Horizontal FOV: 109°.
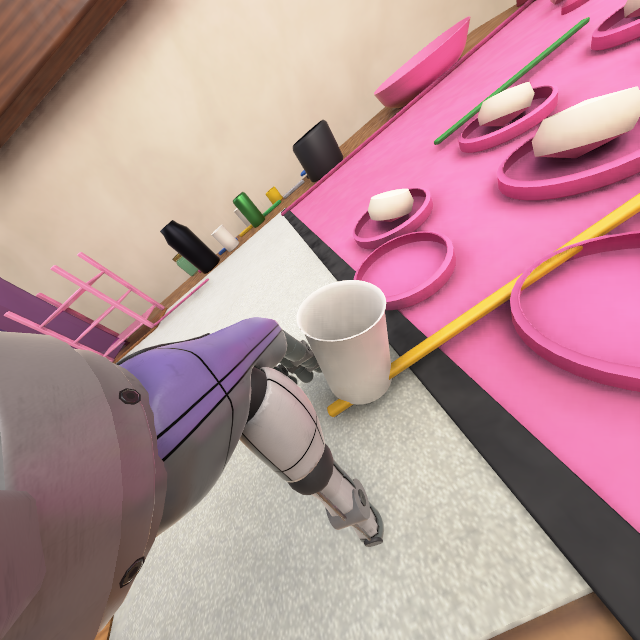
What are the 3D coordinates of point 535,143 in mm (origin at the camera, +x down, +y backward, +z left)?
(-182, -233, -222)

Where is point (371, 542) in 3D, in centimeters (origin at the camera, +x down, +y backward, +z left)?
(11.2, -11.4, -2.6)

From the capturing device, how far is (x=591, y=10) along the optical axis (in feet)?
1.42

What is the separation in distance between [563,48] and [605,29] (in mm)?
67

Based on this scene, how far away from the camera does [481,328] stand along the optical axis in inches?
7.27

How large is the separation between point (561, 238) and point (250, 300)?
482 mm

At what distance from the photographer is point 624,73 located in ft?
0.90

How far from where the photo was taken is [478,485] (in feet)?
0.43

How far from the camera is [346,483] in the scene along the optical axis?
0.356 feet

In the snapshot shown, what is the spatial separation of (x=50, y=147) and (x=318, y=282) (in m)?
1.44

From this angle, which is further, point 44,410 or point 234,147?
point 234,147

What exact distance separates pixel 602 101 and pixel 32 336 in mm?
378

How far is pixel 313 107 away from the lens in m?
1.12

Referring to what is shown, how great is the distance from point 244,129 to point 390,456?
4.720 feet

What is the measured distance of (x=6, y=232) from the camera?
3.485 ft

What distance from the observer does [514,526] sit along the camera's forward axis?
115 millimetres

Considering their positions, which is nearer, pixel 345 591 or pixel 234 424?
pixel 234 424

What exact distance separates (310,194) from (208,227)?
2.480 feet

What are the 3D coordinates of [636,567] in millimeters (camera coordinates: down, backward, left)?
(98, -90, -126)

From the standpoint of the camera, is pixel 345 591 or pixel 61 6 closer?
pixel 345 591

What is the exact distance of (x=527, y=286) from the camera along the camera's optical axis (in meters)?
0.17

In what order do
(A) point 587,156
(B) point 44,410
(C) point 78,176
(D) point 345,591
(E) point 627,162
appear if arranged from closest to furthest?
(B) point 44,410 → (D) point 345,591 → (E) point 627,162 → (A) point 587,156 → (C) point 78,176

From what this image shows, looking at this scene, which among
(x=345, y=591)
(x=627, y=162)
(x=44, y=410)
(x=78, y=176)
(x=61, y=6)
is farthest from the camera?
(x=78, y=176)
